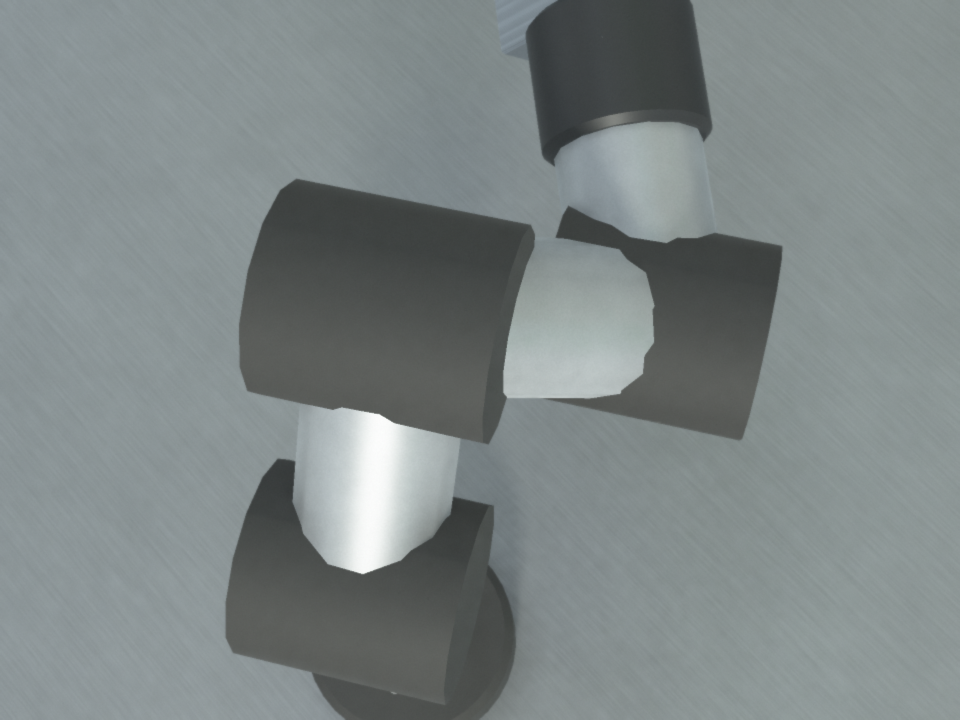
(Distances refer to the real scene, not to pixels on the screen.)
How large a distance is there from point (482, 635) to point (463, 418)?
24.0 cm

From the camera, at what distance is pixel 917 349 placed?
739 millimetres

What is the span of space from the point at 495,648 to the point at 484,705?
26 mm

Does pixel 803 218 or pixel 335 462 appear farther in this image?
pixel 803 218

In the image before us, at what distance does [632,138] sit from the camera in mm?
532

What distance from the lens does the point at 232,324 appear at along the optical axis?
0.77m

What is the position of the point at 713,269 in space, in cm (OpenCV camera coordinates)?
(8.4, -3.2, 51.6)

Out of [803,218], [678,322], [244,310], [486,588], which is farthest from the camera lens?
[803,218]

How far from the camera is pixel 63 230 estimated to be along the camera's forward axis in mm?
792

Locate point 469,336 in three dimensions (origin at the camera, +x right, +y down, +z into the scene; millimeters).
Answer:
(-3, -7, 446)

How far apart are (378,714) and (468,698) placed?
0.139ft

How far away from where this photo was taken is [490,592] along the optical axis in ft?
2.23

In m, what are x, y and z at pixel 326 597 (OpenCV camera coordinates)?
(-0.054, 0.083, 0.502)

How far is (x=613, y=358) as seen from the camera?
507mm

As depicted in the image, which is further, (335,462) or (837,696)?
(837,696)

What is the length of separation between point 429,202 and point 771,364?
0.666 feet

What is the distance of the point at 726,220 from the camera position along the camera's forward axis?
30.25 inches

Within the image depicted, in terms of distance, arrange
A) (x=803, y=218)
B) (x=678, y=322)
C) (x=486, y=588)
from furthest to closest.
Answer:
(x=803, y=218) > (x=486, y=588) > (x=678, y=322)

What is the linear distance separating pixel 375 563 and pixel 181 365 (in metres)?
0.30

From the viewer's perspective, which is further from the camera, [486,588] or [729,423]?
[486,588]

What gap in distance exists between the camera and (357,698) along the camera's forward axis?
0.67 m

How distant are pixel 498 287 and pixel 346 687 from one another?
0.29 metres

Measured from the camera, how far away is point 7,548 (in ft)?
2.42
